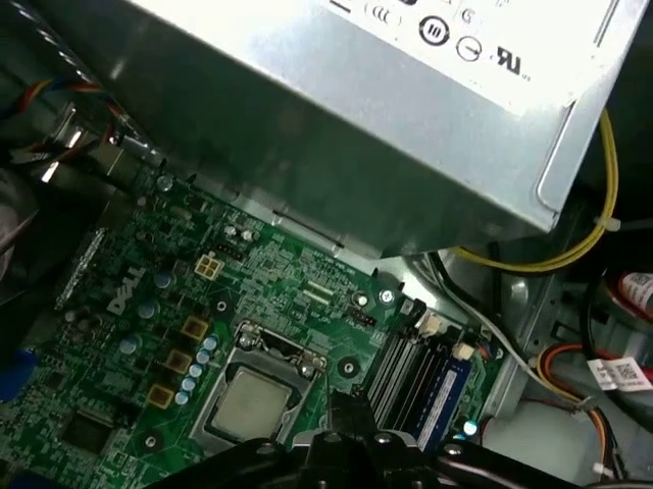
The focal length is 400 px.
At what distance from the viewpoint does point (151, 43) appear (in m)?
0.088

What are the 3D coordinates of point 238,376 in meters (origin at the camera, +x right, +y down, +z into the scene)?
(-0.045, 0.065, 0.204)

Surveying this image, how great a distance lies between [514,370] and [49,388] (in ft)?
0.823

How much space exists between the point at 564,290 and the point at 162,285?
9.17 inches

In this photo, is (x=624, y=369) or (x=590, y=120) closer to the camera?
(x=590, y=120)

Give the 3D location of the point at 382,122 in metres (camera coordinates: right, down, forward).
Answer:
(0.011, -0.025, 0.081)

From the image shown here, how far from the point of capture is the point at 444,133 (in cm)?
8.2

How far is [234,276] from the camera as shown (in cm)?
21.4

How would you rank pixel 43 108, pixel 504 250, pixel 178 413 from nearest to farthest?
1. pixel 43 108
2. pixel 178 413
3. pixel 504 250

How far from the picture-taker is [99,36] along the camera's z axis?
9.9 cm

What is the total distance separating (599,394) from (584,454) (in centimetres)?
7.2

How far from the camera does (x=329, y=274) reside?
0.221 meters

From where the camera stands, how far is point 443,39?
0.084 m

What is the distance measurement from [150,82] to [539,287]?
23.8 cm

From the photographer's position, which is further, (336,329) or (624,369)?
(336,329)

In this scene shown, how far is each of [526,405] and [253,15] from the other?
0.257 m

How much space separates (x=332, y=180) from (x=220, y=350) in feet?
0.414

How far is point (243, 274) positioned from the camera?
0.703 feet

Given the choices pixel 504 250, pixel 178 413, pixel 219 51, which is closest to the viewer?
pixel 219 51

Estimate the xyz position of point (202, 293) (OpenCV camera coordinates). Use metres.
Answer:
(-0.065, 0.023, 0.210)

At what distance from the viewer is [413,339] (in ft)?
0.708

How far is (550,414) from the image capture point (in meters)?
0.246

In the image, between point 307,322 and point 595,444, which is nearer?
point 307,322
